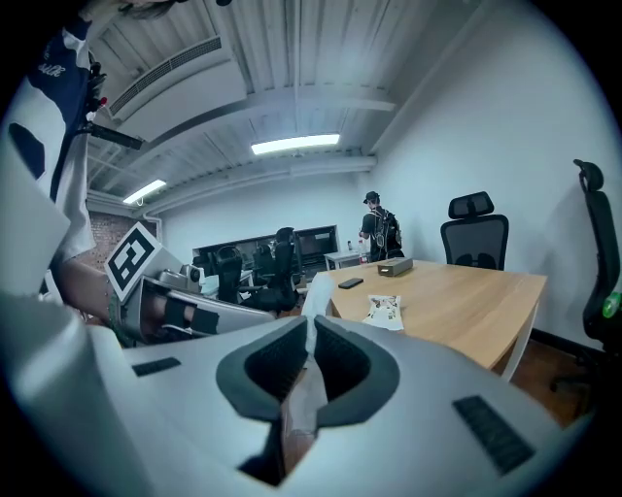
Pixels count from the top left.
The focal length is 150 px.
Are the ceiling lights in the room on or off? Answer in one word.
On

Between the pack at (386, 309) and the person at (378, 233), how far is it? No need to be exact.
~1.6 meters

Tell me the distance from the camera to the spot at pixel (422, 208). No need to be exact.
~1.7 meters

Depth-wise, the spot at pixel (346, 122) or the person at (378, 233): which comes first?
The person at (378, 233)

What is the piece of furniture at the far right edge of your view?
It is a black office chair with a headrest.

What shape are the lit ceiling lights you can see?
Long, thin rectangles

